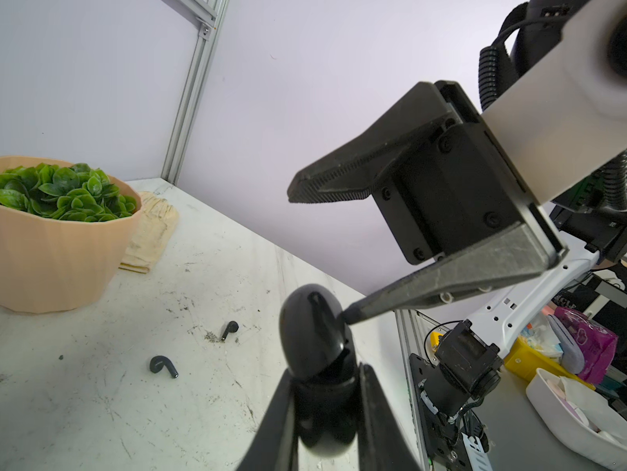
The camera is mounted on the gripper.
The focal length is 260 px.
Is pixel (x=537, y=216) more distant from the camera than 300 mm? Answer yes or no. No
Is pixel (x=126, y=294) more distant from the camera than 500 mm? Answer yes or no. No
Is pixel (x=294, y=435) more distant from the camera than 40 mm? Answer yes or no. Yes
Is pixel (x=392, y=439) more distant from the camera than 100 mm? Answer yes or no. No
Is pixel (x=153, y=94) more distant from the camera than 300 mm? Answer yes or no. Yes
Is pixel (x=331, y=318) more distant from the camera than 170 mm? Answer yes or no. No
